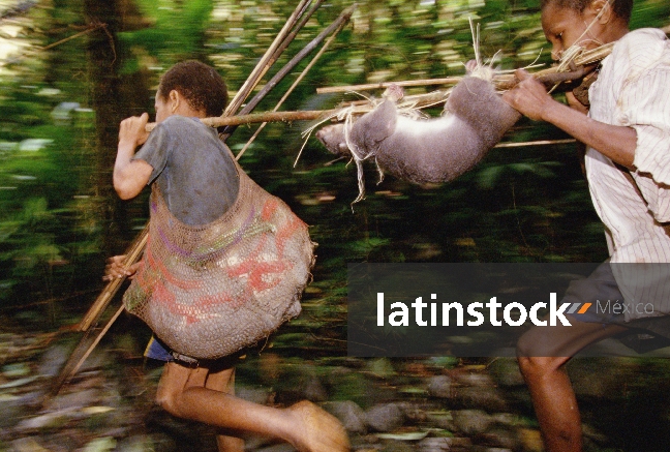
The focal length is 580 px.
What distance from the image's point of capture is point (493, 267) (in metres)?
3.98

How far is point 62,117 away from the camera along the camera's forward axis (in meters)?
3.63

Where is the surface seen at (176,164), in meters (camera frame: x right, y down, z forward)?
(-0.56, -0.21, 2.02)

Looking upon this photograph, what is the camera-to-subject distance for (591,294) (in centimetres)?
207

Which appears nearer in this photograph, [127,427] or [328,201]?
[127,427]

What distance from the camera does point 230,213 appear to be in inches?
82.5

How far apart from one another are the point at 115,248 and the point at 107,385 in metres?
0.83

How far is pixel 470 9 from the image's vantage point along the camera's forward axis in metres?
3.69

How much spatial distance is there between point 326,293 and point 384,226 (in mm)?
594

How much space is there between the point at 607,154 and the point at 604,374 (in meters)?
1.72

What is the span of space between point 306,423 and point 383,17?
279 cm

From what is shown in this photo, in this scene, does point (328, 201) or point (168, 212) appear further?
point (328, 201)

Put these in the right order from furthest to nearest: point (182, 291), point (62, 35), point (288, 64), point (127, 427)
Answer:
point (62, 35), point (127, 427), point (288, 64), point (182, 291)

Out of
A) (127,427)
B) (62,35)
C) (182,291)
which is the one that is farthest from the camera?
(62,35)

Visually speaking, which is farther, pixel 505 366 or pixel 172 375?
pixel 505 366

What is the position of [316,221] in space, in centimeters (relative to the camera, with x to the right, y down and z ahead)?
(-12, -3, 385)

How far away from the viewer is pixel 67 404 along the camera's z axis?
10.3 feet

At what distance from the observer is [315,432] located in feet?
6.99

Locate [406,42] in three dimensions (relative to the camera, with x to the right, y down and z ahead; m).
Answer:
(0.46, -1.18, 3.76)

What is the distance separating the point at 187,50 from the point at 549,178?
2.37m

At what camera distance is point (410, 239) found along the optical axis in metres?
3.93

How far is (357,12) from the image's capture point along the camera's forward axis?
392cm

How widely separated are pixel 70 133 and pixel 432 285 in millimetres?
2527
